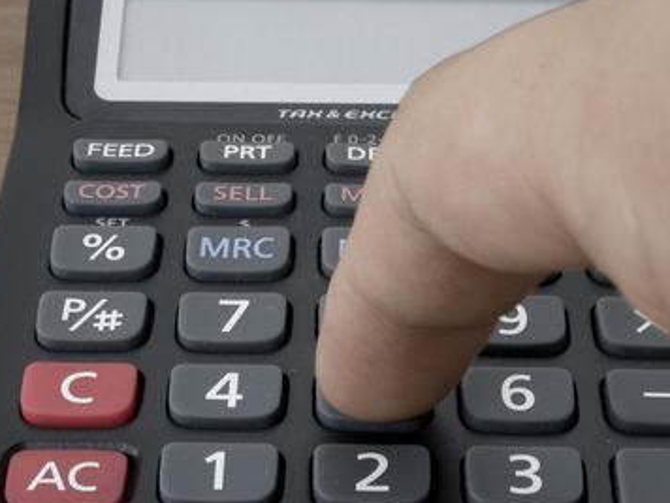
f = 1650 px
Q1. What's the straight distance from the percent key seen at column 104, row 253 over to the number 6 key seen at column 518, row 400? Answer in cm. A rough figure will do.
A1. 6

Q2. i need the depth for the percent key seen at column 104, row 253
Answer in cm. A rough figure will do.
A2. 23

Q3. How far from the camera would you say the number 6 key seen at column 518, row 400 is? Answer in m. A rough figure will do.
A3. 0.22

